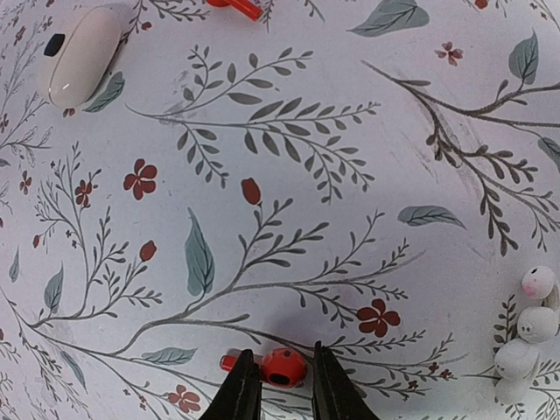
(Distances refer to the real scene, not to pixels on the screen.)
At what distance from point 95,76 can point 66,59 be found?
0.68 inches

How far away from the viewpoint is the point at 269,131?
0.10m

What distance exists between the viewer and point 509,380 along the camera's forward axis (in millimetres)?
77

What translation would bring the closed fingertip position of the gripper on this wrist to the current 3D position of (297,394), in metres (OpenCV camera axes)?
(0.005, 0.018, 0.004)

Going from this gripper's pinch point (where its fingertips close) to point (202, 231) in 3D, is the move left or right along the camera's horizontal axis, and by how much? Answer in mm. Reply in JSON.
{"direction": "left", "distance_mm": 30}

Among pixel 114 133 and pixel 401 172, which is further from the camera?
pixel 114 133

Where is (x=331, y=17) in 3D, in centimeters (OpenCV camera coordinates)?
(2.0, -7.5, 10.0)

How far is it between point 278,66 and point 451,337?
0.388ft

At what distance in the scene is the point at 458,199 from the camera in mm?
90

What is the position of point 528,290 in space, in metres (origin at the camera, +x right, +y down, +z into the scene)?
(0.086, 0.029, 0.076)

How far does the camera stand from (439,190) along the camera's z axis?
0.300 ft

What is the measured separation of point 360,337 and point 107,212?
0.374ft

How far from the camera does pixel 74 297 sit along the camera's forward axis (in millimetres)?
118

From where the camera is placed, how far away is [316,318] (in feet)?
0.32

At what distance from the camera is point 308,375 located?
0.10 meters

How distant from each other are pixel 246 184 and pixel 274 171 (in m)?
0.01

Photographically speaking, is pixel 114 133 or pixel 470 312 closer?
pixel 470 312

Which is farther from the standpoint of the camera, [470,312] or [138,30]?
[138,30]

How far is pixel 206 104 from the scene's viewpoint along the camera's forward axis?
10.8 cm

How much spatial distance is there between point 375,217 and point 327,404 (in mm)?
60

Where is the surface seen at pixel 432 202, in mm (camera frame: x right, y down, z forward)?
(51, -2, 92)

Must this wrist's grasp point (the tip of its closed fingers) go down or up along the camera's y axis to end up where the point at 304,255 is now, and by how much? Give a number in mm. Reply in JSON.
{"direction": "up", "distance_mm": 36}

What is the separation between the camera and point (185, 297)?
0.11m

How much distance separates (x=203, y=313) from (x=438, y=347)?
8.8cm

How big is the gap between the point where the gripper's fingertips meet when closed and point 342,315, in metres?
0.03
